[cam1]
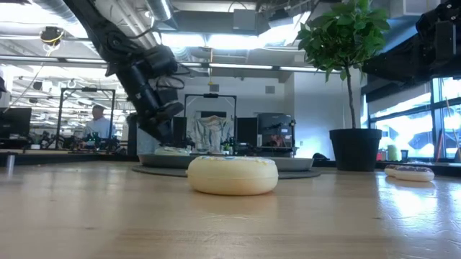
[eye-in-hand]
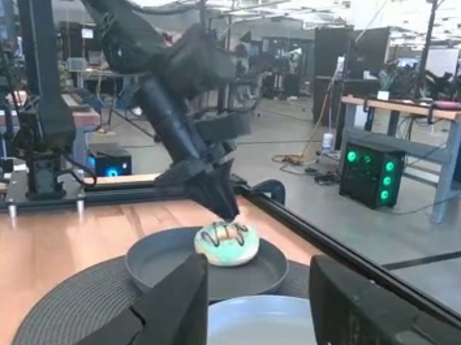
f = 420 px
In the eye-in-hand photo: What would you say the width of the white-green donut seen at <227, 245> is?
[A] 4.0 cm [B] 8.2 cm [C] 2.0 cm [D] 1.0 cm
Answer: B
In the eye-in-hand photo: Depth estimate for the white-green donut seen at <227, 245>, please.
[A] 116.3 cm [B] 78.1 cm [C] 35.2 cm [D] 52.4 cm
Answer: D
